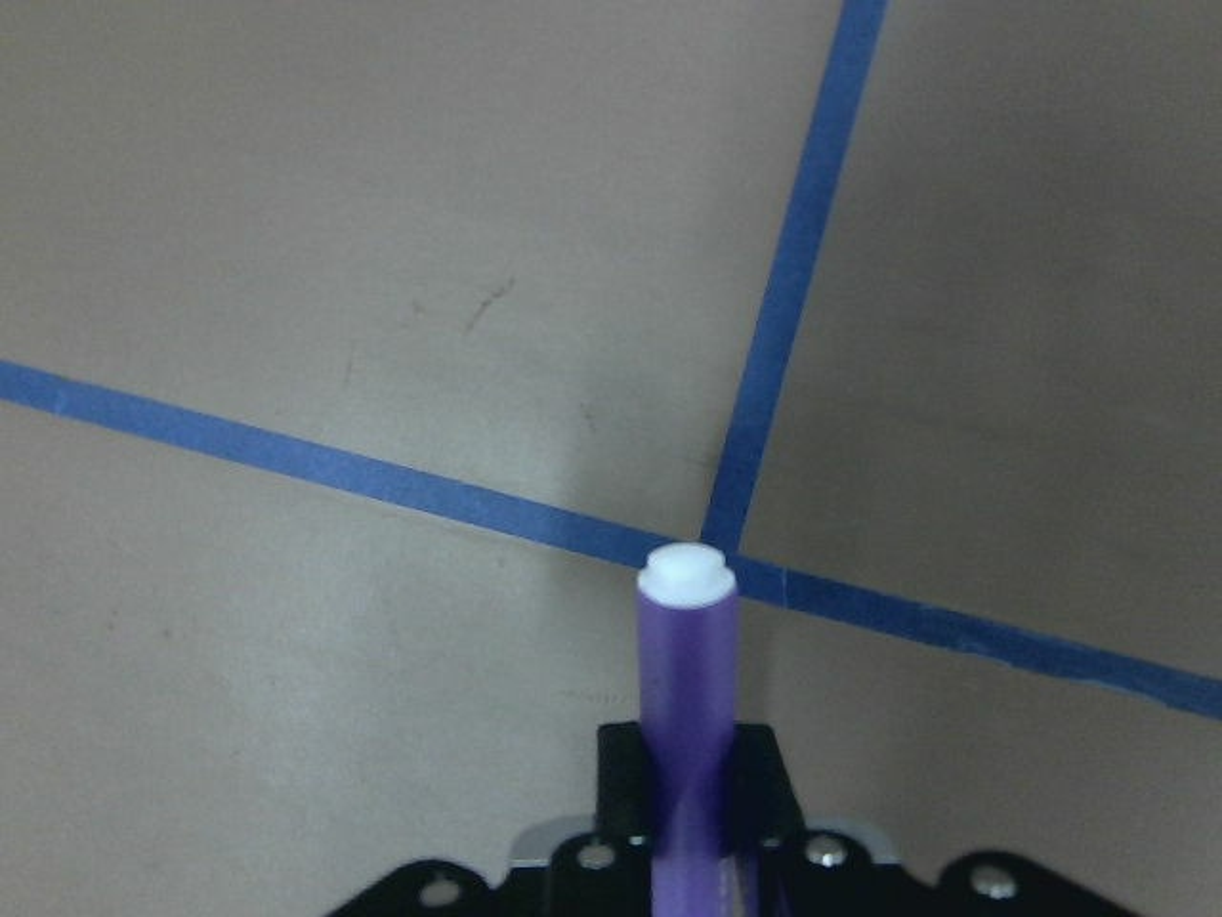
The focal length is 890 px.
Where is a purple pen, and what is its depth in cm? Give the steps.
Location: (684, 583)
Edges: (644, 729), (732, 729)
Apparent size = 732 - 644 = 88 px
True size ~ 1.4 cm
Distance = focal length * true size / apparent size = 890 * 1.4 / 88 = 14.2 cm
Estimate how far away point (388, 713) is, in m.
0.23
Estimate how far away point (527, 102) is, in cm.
21.2
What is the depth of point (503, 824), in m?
0.23
